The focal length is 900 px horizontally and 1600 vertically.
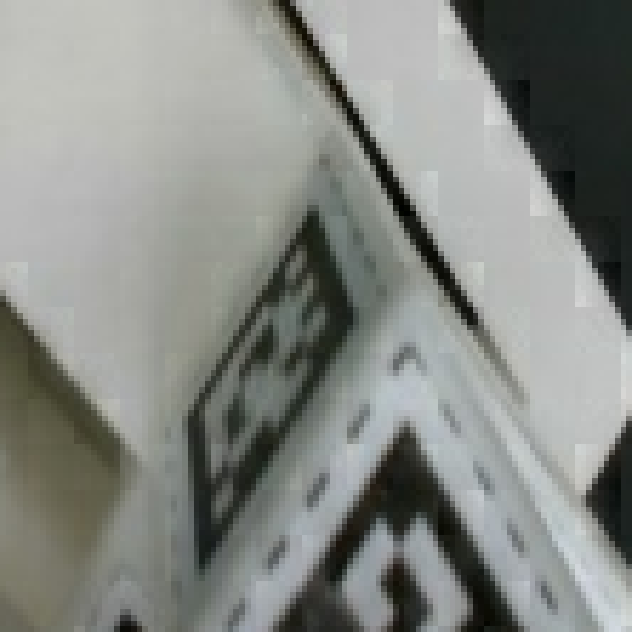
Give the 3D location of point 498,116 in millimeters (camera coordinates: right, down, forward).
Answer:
(36, -22, 180)

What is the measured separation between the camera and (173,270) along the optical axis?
0.448 ft

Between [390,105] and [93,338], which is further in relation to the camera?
[390,105]

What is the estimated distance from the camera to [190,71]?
13.1 centimetres

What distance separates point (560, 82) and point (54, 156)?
0.421ft

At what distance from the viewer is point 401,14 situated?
172 mm

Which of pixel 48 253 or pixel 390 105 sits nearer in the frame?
pixel 48 253

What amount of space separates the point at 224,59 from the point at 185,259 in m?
0.018

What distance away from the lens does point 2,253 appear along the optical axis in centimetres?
13.0

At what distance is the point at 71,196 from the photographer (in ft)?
0.430

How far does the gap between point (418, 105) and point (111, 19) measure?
0.229 ft

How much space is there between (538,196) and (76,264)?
97 millimetres

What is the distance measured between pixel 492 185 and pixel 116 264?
82mm

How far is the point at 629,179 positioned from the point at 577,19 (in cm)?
2.7

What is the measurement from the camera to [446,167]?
18.0cm

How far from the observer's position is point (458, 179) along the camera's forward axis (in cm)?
18.1

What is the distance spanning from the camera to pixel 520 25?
0.209 meters

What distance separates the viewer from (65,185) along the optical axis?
0.131 m

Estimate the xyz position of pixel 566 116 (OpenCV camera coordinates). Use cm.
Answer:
(5.9, -2.6, 21.6)

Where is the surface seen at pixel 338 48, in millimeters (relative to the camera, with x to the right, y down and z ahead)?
(4, -29, 171)
